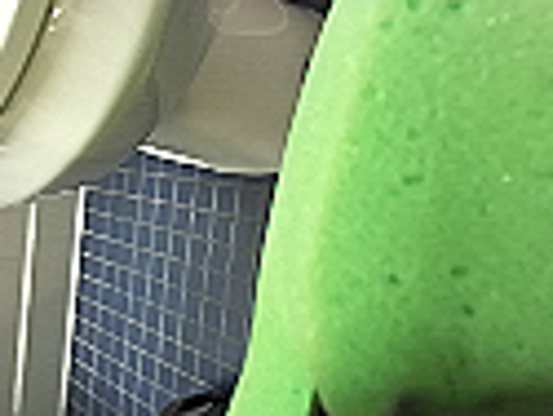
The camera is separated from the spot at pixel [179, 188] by 28.9 in.
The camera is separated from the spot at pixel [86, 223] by 35.4 in.
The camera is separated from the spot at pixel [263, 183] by 24.8 in.
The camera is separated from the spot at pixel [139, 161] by 31.5 in.
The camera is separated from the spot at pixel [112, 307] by 33.1 in.
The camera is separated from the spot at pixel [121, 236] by 32.5 in.
